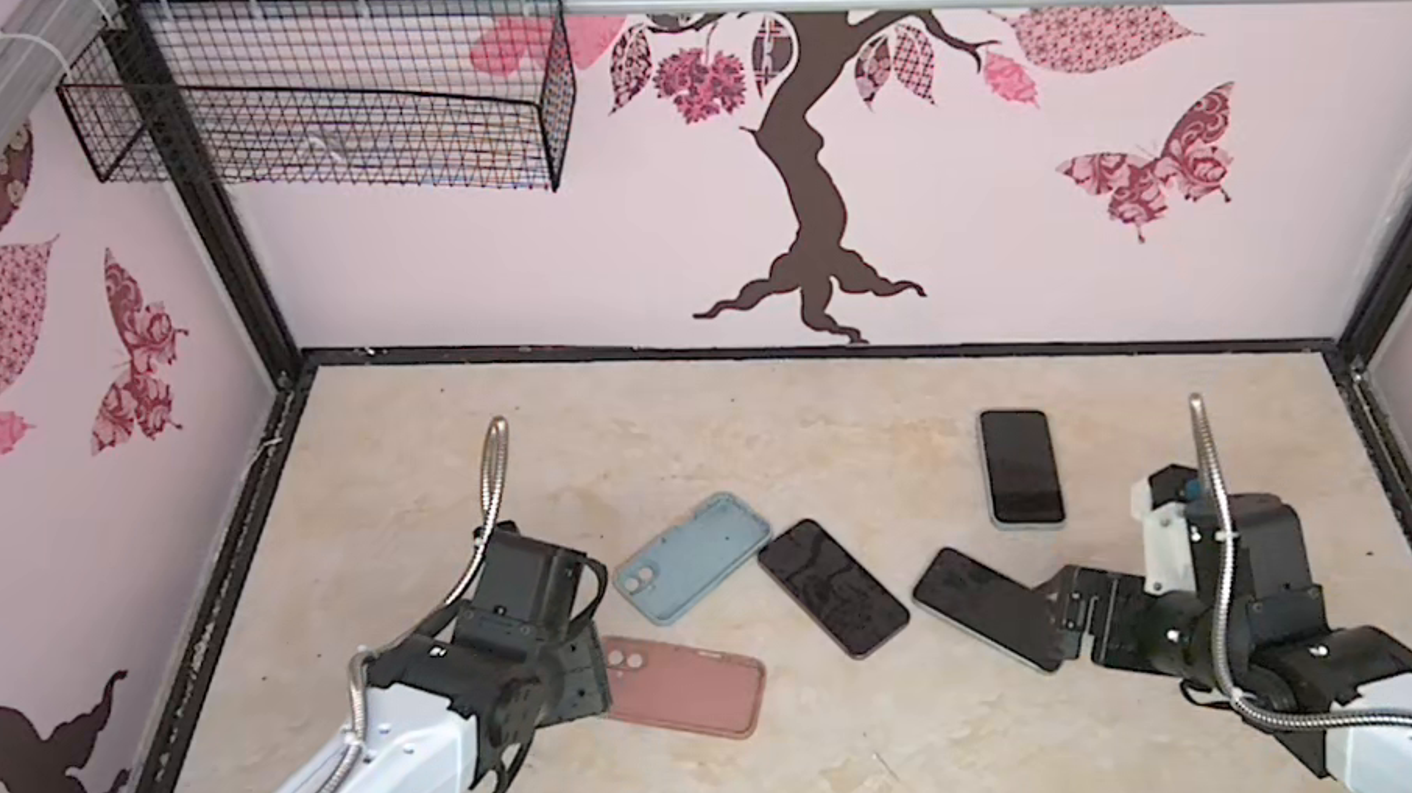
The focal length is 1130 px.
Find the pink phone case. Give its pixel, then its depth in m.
(1021, 482), 1.140 m
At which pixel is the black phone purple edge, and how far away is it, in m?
(856, 623), 1.001 m
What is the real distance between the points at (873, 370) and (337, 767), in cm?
81.7
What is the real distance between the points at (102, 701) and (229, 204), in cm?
47.9
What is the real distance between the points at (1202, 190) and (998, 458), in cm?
34.7
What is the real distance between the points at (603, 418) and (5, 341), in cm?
52.6
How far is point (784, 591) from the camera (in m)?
1.03
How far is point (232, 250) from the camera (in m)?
1.12
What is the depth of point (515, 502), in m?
1.11
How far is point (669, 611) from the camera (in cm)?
102.2
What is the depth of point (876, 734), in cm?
95.3
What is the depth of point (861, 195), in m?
1.15
